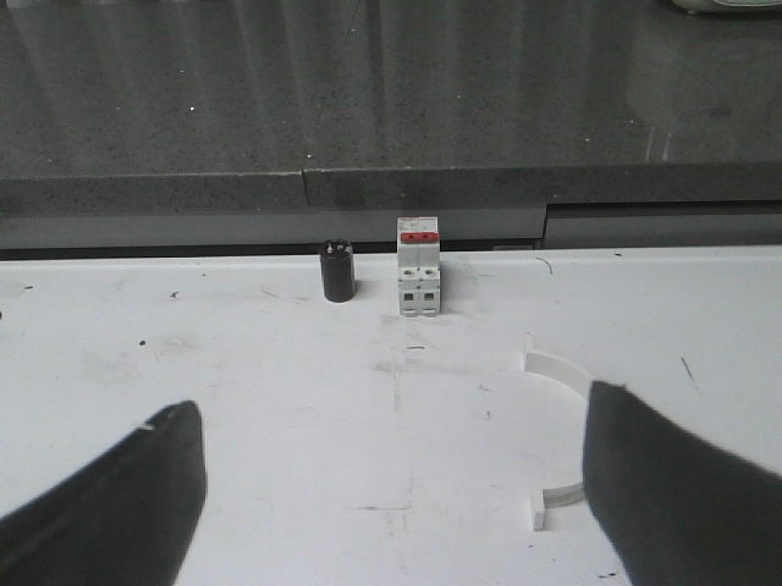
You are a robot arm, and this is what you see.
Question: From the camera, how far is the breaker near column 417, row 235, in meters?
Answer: ~0.496 meters

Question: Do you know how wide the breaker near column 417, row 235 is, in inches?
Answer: ~1.3 inches

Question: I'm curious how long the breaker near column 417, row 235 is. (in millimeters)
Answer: ~84 millimeters

